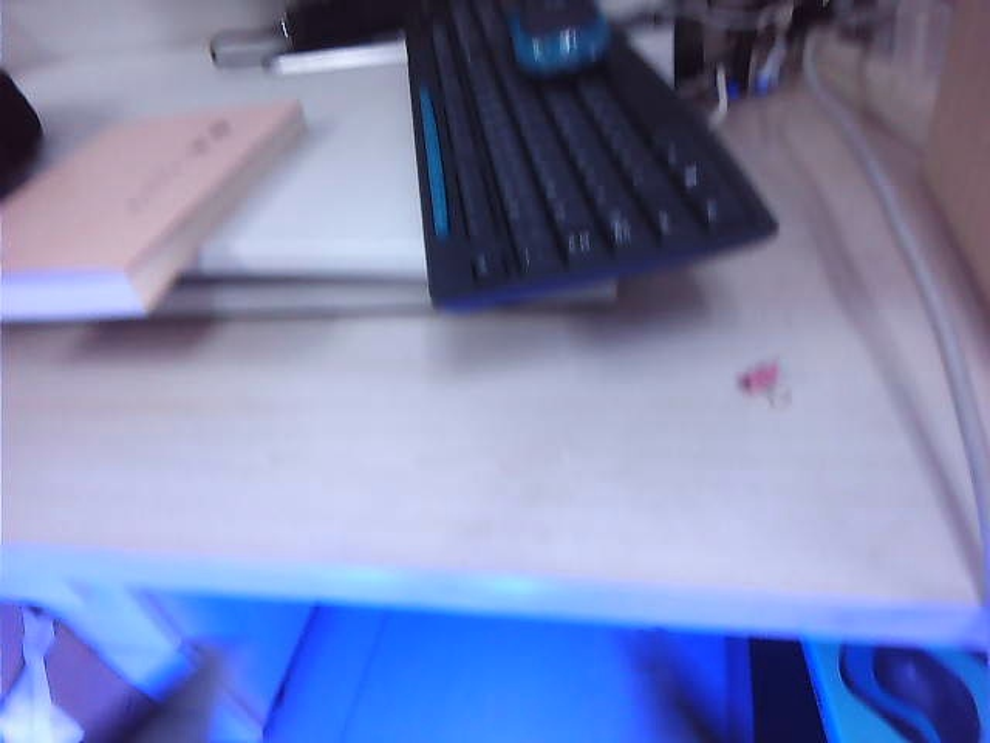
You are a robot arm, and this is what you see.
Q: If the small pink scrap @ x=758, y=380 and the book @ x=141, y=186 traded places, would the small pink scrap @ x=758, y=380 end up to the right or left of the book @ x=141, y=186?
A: Left
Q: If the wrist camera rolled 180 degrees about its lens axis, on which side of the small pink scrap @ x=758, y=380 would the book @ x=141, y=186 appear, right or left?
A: Right
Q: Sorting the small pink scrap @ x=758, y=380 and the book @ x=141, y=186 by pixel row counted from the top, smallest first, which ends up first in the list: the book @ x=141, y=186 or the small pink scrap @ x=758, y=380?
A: The book
